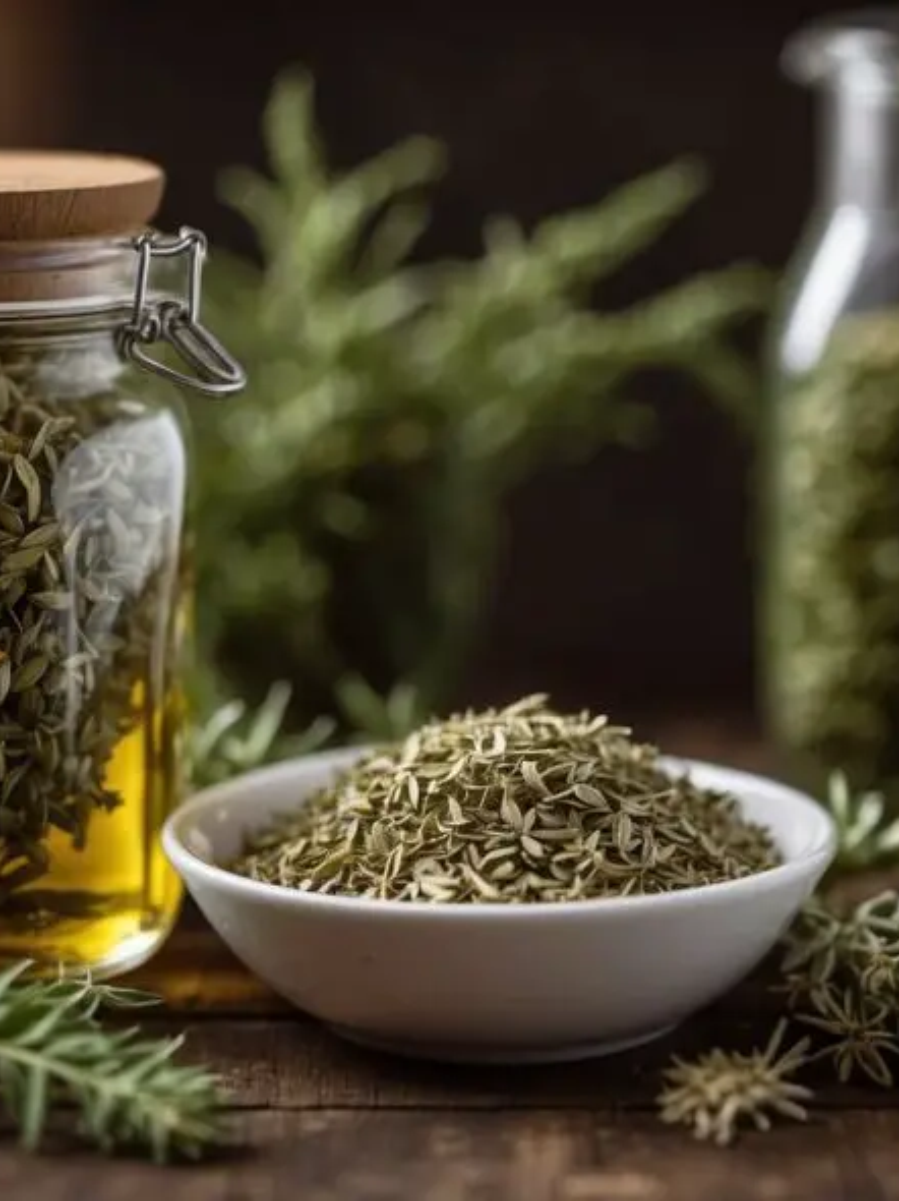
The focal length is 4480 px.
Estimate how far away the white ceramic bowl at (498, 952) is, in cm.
83.6
